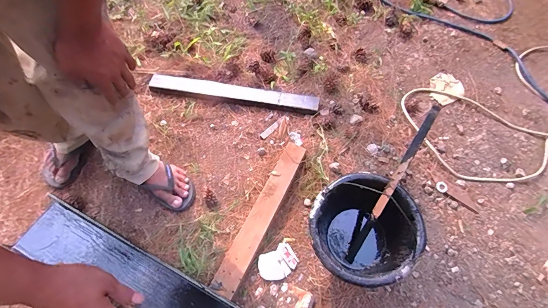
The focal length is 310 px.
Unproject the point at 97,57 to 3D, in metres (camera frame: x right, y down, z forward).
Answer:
(-0.287, -0.156, 0.522)

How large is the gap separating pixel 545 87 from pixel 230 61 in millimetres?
1174

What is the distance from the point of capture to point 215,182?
919mm

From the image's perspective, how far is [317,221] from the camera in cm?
68.7

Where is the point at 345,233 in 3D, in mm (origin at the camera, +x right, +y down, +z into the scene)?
(203, 227, 848)

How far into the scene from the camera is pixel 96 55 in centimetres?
51.9

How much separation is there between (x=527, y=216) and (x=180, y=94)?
3.778ft

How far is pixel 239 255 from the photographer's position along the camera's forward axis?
0.761m

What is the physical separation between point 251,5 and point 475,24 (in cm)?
90.9

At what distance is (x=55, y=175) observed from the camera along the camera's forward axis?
91.5 centimetres

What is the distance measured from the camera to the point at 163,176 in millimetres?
883

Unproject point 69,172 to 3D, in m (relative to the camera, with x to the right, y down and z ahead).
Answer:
(-0.601, 0.056, 0.933)

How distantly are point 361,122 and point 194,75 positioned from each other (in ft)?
1.925

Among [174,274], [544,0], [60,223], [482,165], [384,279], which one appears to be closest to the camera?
[384,279]

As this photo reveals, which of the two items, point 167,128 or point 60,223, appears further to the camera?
point 167,128

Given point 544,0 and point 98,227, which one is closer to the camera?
point 98,227

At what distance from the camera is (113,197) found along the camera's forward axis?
35.84 inches

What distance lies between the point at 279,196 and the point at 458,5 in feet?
3.730

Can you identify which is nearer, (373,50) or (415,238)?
(415,238)

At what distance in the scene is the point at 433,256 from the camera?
792 millimetres

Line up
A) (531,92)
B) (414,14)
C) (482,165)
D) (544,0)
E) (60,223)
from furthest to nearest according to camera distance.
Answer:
(544,0) > (414,14) > (531,92) > (482,165) > (60,223)

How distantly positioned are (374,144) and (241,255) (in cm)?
51.6

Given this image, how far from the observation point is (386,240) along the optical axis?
2.513 ft
